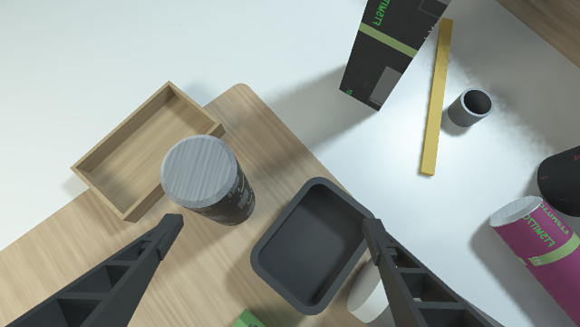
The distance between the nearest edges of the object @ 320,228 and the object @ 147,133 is 11.8 centimeters.
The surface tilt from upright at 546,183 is 0°.
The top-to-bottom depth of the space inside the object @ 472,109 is 2.8 centimeters.
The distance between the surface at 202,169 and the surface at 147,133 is 18.9 centimeters.
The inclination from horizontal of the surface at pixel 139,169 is 0°.
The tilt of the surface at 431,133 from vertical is 89°.
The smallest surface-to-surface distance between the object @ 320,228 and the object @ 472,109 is 17.1 centimeters.
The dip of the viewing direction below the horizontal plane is 72°.
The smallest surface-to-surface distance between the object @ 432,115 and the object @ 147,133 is 23.6 centimeters.
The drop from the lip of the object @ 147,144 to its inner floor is 2.3 centimeters.
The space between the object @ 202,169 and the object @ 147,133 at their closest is 3.9 centimeters.
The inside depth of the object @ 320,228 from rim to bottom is 3.2 centimeters.
